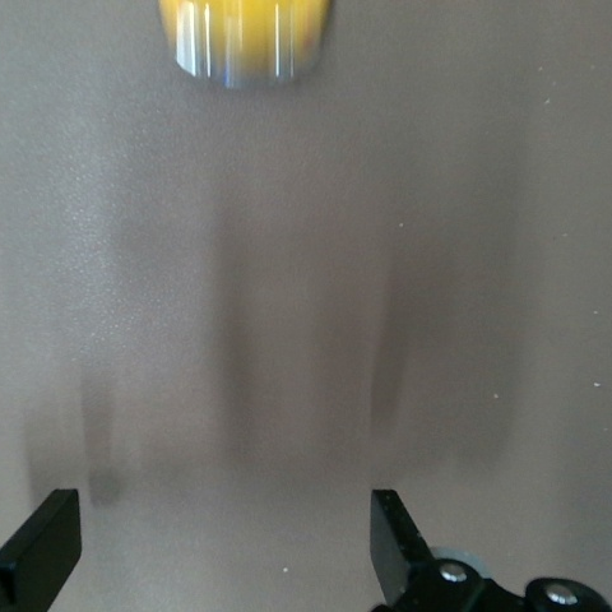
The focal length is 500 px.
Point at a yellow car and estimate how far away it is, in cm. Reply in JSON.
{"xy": [235, 43], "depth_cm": 13.8}
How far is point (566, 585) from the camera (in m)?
0.095
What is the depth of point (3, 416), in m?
0.155
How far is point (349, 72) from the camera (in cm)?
14.5
